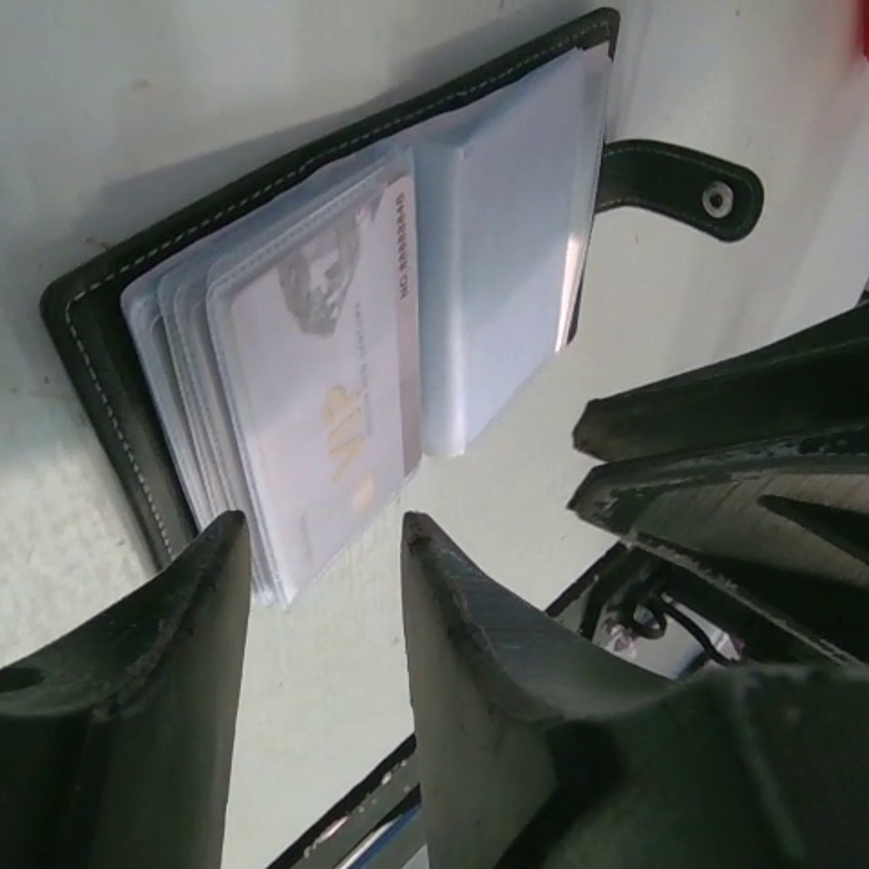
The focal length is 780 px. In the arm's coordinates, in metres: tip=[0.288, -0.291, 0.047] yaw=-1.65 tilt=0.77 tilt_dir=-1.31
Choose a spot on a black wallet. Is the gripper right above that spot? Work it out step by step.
Black wallet: pixel (98, 361)
Going straight down, the gripper lands at: (259, 481)
Offset right in the image ≈ -0.024 m
Offset up in the image ≈ 0.034 m
Image right, in the arm's axes = (cos(yaw), sin(yaw)) = (cos(-1.65), sin(-1.65)) = (-0.079, -0.997)
Image up, in the arm's axes = (-sin(yaw), cos(yaw)) = (0.997, -0.079)
Move = offset right × image right + offset up × image up = -0.024 × (-0.079, -0.997) + 0.034 × (0.997, -0.079) = (0.036, 0.021) m
Target = tip + move = (0.288, -0.291) + (0.036, 0.021) = (0.324, -0.270) m
Distance to move = √(0.036² + 0.021²) = 0.042 m
Lined up (within 0.02 m)? 0.042 ≥ 0.02, so no
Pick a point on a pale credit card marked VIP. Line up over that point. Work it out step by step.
Pale credit card marked VIP: pixel (332, 388)
Going straight down, the gripper lands at: (259, 481)
Offset right in the image ≈ 0.023 m
Offset up in the image ≈ 0.012 m
Image right, in the arm's axes = (cos(yaw), sin(yaw)) = (cos(-1.65), sin(-1.65)) = (-0.079, -0.997)
Image up, in the arm's axes = (-sin(yaw), cos(yaw)) = (0.997, -0.079)
Move = offset right × image right + offset up × image up = 0.023 × (-0.079, -0.997) + 0.012 × (0.997, -0.079) = (0.010, -0.024) m
Target = tip + move = (0.288, -0.291) + (0.010, -0.024) = (0.298, -0.315) m
Distance to move = √(0.010² + (-0.024)²) = 0.026 m
Already lined up (within 0.02 m)? 0.026 ≥ 0.02, so no
